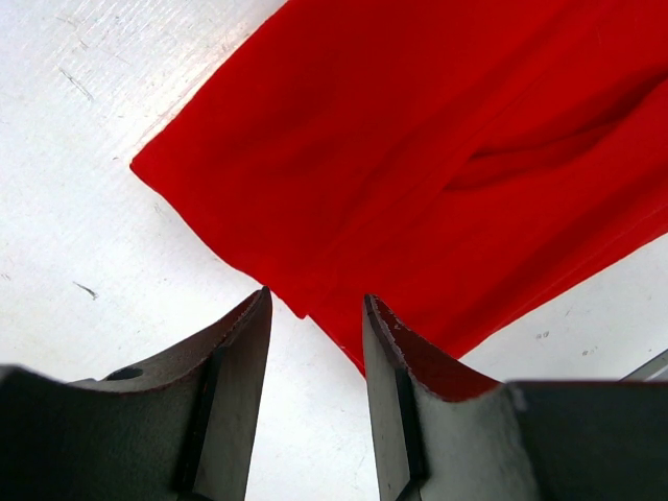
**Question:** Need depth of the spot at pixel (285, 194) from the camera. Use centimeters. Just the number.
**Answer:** 20.7

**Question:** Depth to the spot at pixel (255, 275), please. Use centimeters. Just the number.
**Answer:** 22.3

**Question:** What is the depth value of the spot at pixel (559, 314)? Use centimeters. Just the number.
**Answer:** 26.8

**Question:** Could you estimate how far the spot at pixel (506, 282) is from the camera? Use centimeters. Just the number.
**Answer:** 24.2

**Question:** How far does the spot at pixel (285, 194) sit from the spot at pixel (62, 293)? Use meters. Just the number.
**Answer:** 0.135

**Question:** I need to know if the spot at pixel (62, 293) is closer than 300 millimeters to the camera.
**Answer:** yes

